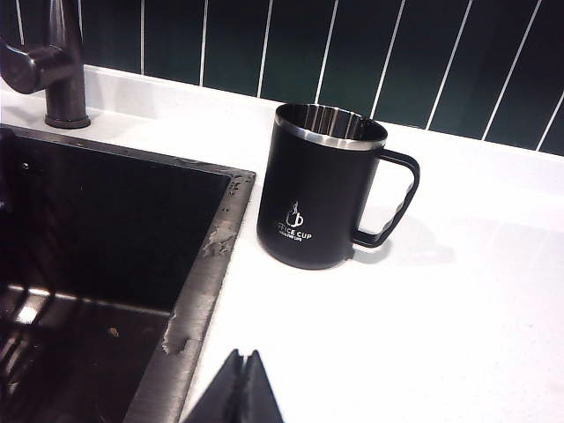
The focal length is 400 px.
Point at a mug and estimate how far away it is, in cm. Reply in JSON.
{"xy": [328, 150], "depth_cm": 26.4}
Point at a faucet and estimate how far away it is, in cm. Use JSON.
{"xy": [51, 66], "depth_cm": 41.1}
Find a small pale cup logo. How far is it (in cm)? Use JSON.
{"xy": [294, 219], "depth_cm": 29.2}
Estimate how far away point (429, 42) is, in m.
0.492
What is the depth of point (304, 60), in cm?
50.9
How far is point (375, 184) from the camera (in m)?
0.496
